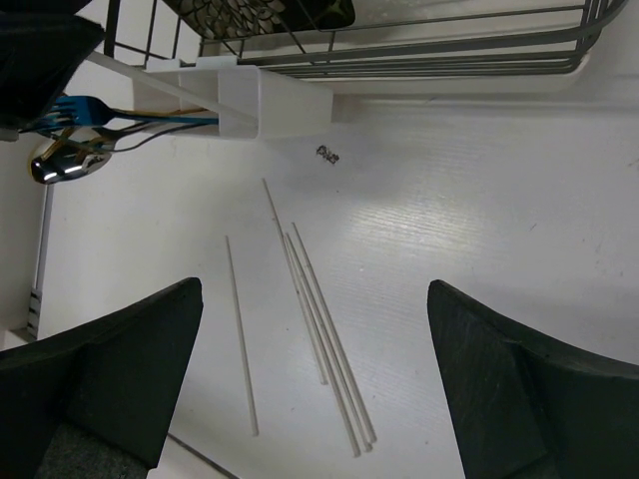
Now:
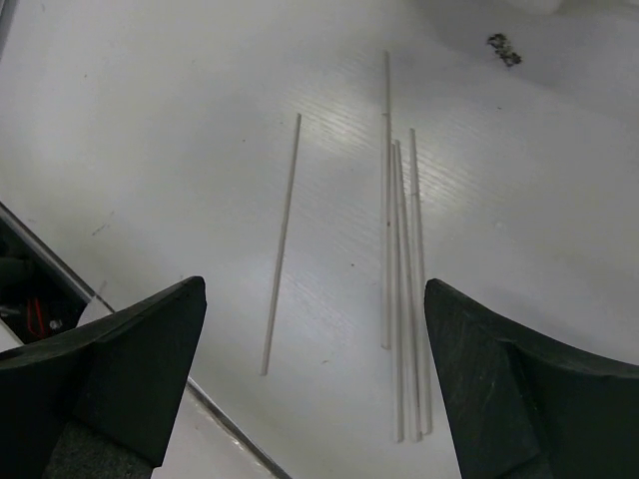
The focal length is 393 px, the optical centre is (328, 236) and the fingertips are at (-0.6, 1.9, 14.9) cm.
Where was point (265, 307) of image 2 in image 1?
[243, 381]
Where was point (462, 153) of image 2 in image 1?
[326, 227]
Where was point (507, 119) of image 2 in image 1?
[344, 196]
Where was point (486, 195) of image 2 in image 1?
[348, 251]
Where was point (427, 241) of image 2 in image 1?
[325, 295]
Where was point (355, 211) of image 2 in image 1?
[277, 290]
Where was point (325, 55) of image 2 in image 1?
[230, 192]
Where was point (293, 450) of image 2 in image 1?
out of view
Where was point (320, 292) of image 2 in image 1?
[274, 357]
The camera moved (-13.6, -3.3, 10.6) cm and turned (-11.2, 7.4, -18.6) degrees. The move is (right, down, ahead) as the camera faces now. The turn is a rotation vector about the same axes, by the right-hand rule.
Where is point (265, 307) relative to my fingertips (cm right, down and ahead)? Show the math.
Same point in image 1: (243, 381)
Lens distortion: small
Corrected for the turn = (243, 381) rotated by (11.2, -7.4, 18.6) degrees = (164, 262)
Parallax in x = 164 - 265 = -101 px
Pixels from centre = 164 - 328 = -164 px
Depth = (focal length * move right - pixels from centre * move ahead) / parallax = (393 * (-13.6) - (-164) * 10.6) / (-101) = (-5344.8 - (-1738.4)) / (-101) = -3606.4 / (-101) = 35.7 cm
Right of the camera = (x - centre x) * depth / focal length = (265 - 328) * 35.7 / 393 = -5.7 cm
Down from the camera = (y - centre y) * depth / focal length = (307 - 236) * 35.7 / 393 = 6.4 cm
From the fingertips = (right, down, depth) - fingertips = (-5.7, 6.4, 35.7) - (-0.6, 1.9, 14.9) = (-5.1, 4.5, 20.8) cm
Between the fingers? no
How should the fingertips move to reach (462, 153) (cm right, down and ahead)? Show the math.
Same point in image 1: (326, 227)
Lens distortion: small
Corrected for the turn = (326, 227) rotated by (11.2, -7.4, 18.6) degrees = (291, 141)
Parallax in x = 291 - 462 = -171 px
Pixels from centre = 291 - 328 = -37 px
Depth = (focal length * move right - pixels from centre * move ahead) / parallax = (393 * (-13.6) - (-37) * 10.6) / (-171) = (-5344.8 - (-392.2)) / (-171) = -4952.6 / (-171) = 29.0 cm
Right of the camera = (x - centre x) * depth / focal length = (462 - 328) * 29.0 / 393 = 9.9 cm
Down from the camera = (y - centre y) * depth / focal length = (153 - 236) * 29.0 / 393 = -6.1 cm
From the fingertips = (right, down, depth) - fingertips = (9.9, -6.1, 29.0) - (-0.6, 1.9, 14.9) = (10.5, -8.0, 14.1) cm
Between the fingers? no
